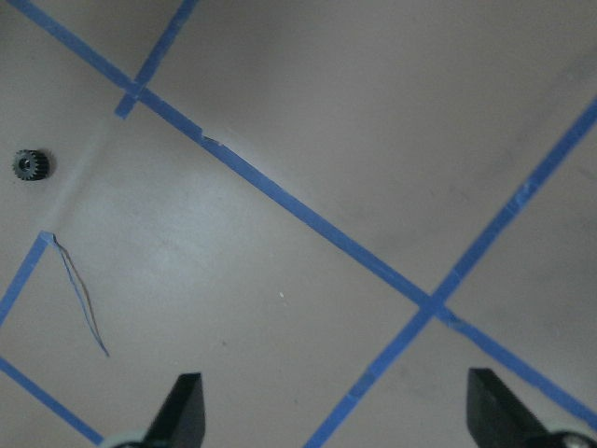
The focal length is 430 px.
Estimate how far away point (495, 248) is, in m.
0.27
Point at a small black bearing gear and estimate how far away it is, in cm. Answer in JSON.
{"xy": [32, 163], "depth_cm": 30.2}
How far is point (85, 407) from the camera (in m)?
0.33
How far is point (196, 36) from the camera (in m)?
0.28
